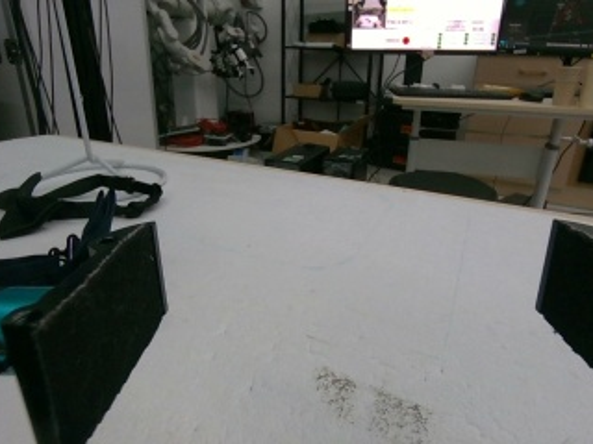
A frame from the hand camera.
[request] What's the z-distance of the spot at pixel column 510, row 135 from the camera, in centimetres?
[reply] Looks like 226.4 cm.
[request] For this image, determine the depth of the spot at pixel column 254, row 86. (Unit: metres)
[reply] Close to 3.458 m.
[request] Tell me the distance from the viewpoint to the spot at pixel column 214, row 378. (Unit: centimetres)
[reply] It's roughly 18.0 cm from the lens.
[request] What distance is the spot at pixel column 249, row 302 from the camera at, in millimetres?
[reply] The spot at pixel column 249, row 302 sits about 235 mm away.
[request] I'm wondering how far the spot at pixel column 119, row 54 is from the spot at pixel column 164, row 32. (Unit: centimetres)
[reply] Roughly 62.2 cm.
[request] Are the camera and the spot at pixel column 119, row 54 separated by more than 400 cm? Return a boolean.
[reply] false
